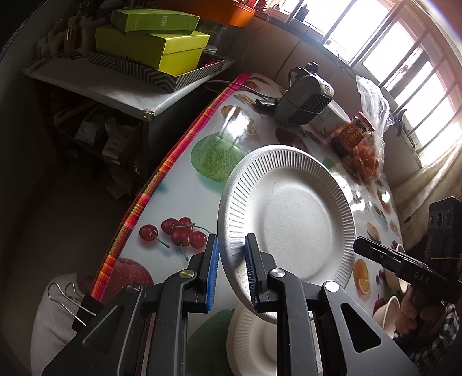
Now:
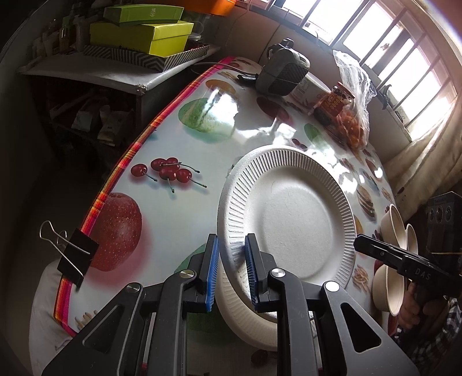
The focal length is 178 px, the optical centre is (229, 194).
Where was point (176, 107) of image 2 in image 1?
[189, 145]
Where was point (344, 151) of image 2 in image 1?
[356, 184]
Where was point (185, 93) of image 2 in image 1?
[199, 125]
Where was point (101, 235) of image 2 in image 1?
hidden
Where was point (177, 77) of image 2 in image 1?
[189, 95]
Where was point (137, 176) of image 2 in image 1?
[146, 240]
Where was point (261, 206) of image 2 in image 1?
moved
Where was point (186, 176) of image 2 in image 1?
[200, 240]
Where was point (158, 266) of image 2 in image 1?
hidden
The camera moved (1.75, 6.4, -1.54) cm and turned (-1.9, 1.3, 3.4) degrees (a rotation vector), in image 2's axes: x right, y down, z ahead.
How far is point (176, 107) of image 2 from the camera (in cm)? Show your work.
In image 1: (189, 145)
Lens distortion: too large to triangulate
Depth by eye ≈ 24.5 cm
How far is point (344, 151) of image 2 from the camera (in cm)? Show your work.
In image 1: (356, 184)
Lens distortion: too large to triangulate
Depth by eye ≈ 40.7 cm
